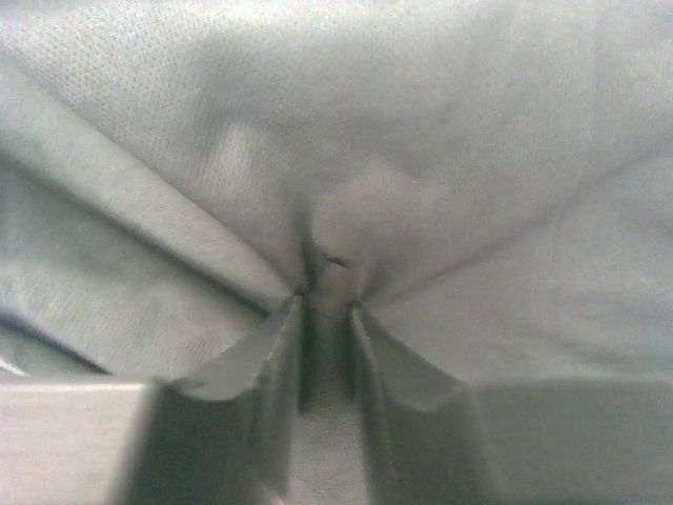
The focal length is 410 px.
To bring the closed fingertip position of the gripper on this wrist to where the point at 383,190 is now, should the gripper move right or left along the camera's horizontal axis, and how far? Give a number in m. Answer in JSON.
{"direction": "right", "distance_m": 0.019}

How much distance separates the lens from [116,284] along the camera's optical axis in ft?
0.453

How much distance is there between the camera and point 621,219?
13.7 cm

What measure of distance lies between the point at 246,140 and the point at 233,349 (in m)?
0.063

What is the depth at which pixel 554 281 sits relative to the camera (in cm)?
14.3

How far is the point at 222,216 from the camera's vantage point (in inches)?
5.16

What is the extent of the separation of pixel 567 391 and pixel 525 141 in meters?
0.110

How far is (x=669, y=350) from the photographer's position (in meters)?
0.151

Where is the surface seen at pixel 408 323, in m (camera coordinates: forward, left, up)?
(0.147, -0.029, -0.024)

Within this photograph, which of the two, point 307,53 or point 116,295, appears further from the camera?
point 116,295

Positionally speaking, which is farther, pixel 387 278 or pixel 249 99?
pixel 387 278

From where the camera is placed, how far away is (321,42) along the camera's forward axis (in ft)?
0.368

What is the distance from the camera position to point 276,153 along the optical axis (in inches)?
4.90

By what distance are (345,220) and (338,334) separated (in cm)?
4.1

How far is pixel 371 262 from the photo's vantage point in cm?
13.4

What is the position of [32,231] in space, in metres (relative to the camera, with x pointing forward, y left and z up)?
(0.131, 0.095, 0.008)

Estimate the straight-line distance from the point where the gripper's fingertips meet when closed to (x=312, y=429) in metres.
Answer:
0.048

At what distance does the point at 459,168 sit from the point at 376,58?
4.1cm

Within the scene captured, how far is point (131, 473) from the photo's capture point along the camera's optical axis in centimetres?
3.0

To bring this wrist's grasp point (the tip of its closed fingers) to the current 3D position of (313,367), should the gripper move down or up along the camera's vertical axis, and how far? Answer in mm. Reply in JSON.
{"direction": "down", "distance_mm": 22}

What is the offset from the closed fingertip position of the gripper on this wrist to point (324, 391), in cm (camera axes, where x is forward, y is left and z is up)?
(0.1, 0.0, -3.1)

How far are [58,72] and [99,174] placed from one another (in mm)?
29

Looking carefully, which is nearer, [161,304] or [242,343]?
[242,343]

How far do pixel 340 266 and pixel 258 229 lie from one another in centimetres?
2.9

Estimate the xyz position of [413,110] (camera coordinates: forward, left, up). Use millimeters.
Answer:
(119, -25, 42)
